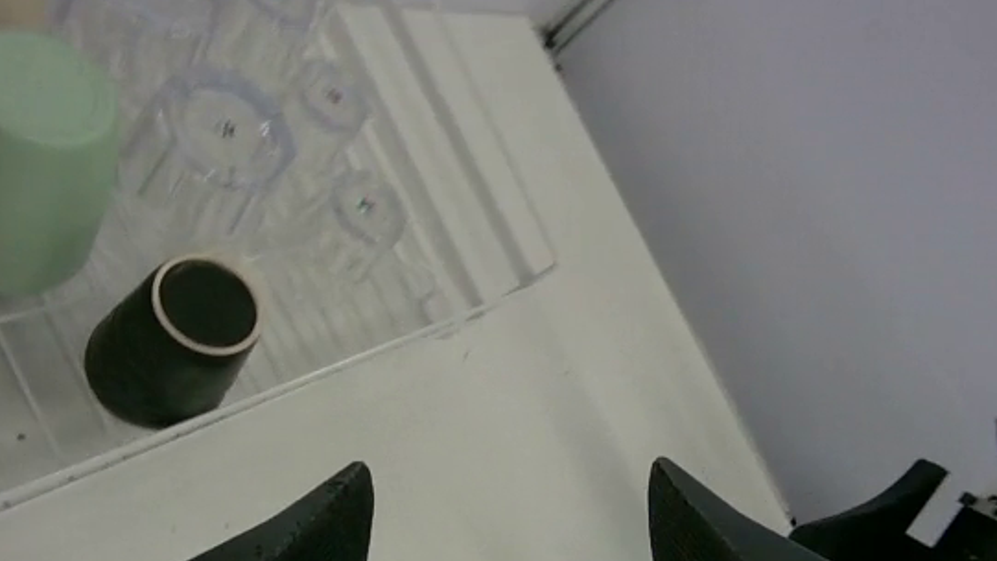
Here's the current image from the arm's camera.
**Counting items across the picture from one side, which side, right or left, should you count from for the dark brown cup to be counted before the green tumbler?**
right

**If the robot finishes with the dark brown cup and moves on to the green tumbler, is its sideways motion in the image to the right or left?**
left

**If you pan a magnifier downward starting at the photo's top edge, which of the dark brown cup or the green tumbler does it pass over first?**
the green tumbler

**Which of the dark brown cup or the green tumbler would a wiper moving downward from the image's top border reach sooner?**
the green tumbler

